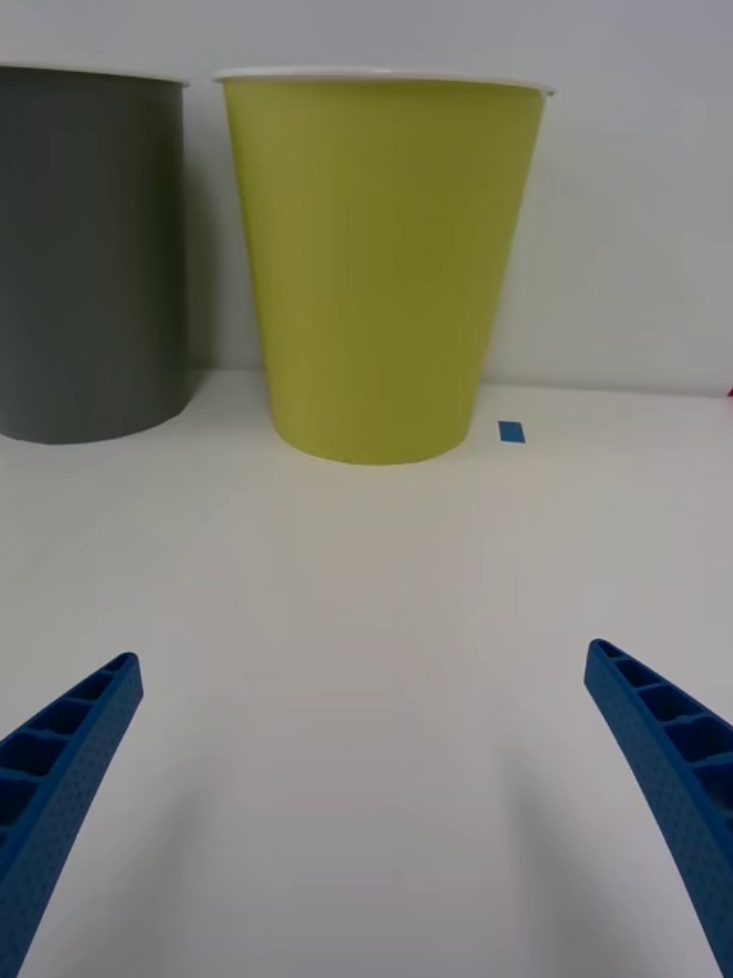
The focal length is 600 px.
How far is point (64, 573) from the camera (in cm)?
31.1
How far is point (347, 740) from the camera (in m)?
0.233
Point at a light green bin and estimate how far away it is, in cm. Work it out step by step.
Location: (377, 242)
Endpoints: (384, 72), (384, 462)
Apparent span = 462 - 72 = 390 px
Real span ≈ 22.6 cm
Depth = focal length × real span / apparent span = 600 × 22.6 / 390 = 34.8 cm
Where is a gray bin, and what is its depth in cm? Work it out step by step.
Location: (92, 249)
Endpoints: (93, 74), (93, 439)
Apparent span = 439 - 74 = 365 px
Real span ≈ 22.7 cm
Depth = focal length × real span / apparent span = 600 × 22.7 / 365 = 37.3 cm
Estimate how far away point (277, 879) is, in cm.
18.8
